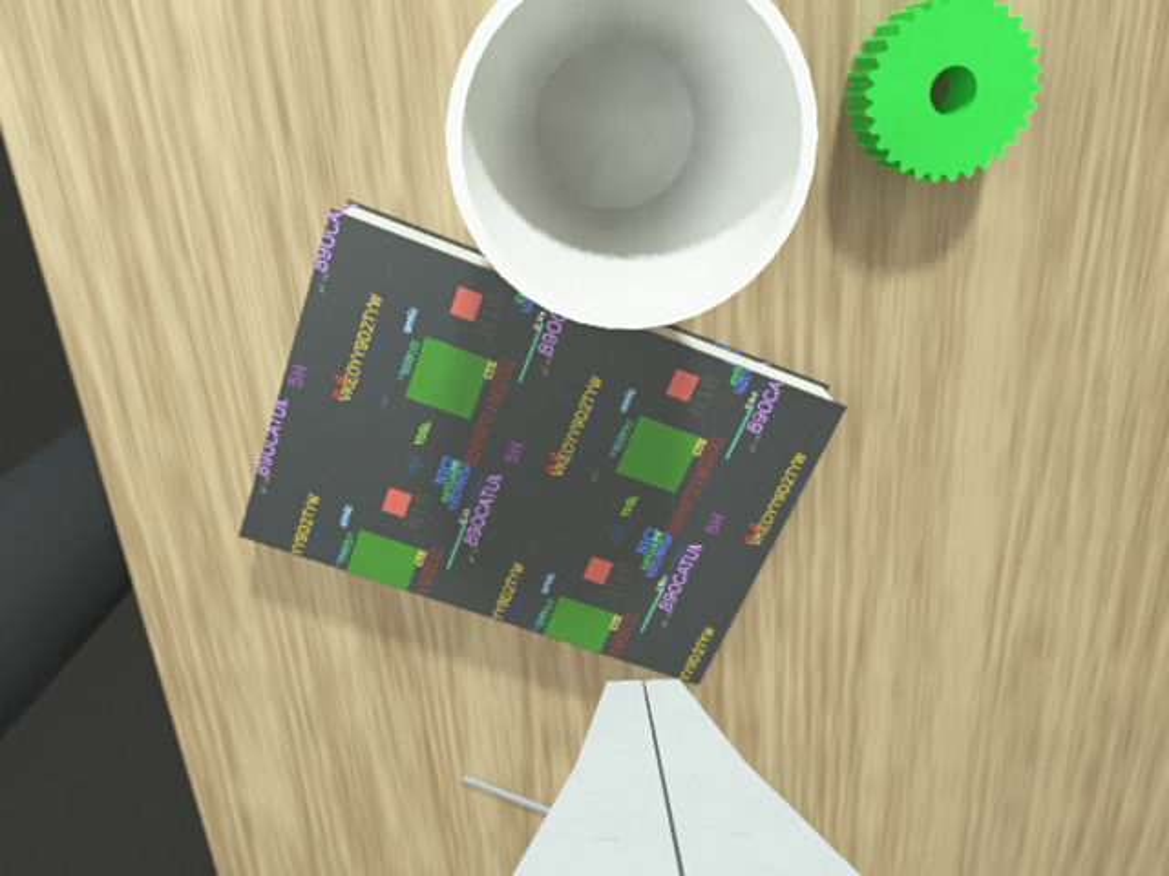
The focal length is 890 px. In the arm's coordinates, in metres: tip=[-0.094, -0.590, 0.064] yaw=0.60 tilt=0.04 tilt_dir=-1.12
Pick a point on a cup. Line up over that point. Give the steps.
Cup: pixel (631, 150)
Spot straight below the gripper: (612, 422)
Offset right in the image: about 0.008 m
Offset up in the image: about 0.082 m
Image right, in the arm's axes = (cos(yaw), sin(yaw)) = (cos(0.60), sin(0.60)) = (0.825, 0.565)
Image up, in the arm's axes = (-sin(yaw), cos(yaw)) = (-0.565, 0.825)
Move = offset right * image right + offset up * image up = 0.008 * (0.825, 0.565) + 0.082 * (-0.565, 0.825) = (-0.040, 0.072) m
Target = tip + move = (-0.094, -0.590) + (-0.040, 0.072) = (-0.134, -0.518) m
Length of the move = sqrt((-0.040)^2 + 0.072^2) = 0.082 m
Lined up already (within 0.02 m)? 0.082 >= 0.02, so no
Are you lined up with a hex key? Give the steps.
Hex key: pixel (505, 794)
Spot straight below the gripper: (612, 422)
Offset right in the image: about -0.046 m
Offset up in the image: about -0.171 m
Image right, in the arm's axes = (cos(yaw), sin(yaw)) = (cos(0.60), sin(0.60)) = (0.825, 0.565)
Image up, in the arm's axes = (-sin(yaw), cos(yaw)) = (-0.565, 0.825)
Move = offset right * image right + offset up * image up = -0.046 * (0.825, 0.565) + (-0.171) * (-0.565, 0.825) = (0.059, -0.167) m
Target = tip + move = (-0.094, -0.590) + (0.059, -0.167) = (-0.035, -0.757) m
Length of the move = sqrt(0.059^2 + (-0.167)^2) = 0.177 m
Lined up (within 0.02 m)? 0.177 >= 0.02, so no
